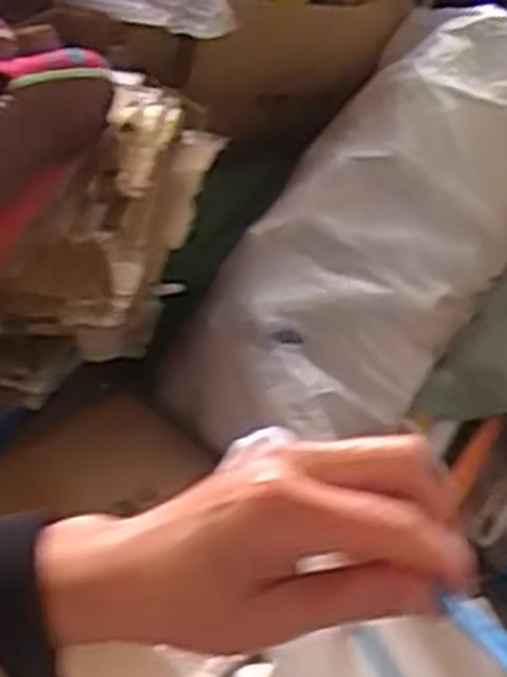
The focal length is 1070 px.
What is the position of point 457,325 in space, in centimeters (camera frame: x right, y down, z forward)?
(27.0, -1.8, 141.9)

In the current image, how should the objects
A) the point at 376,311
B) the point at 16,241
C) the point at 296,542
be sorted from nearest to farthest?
the point at 296,542 → the point at 16,241 → the point at 376,311

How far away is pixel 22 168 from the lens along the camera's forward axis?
1129mm

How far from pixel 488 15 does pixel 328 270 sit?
0.47m

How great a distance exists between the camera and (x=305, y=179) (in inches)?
54.75

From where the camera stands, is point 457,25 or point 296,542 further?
point 457,25

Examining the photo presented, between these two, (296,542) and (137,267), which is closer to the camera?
(296,542)

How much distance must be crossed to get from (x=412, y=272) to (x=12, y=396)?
0.52 m

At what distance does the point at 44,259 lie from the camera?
1174mm

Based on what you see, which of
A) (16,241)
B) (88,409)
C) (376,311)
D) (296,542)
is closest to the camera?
(296,542)

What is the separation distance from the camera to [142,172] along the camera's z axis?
4.052 feet

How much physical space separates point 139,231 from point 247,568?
0.88 meters

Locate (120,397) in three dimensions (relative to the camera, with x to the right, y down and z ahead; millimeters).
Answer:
(-178, 78, 1438)

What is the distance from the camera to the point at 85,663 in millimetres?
1060

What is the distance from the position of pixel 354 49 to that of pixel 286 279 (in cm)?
39.3

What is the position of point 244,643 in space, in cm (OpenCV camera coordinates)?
(-0.3, 11.3, 40.7)

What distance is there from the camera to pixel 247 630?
402 millimetres

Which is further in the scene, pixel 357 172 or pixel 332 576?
pixel 357 172

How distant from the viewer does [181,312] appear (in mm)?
1416

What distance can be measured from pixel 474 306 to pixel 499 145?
221 mm

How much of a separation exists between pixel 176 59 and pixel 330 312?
38.2 centimetres

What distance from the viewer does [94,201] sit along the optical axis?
47.66 inches

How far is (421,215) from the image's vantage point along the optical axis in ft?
4.50
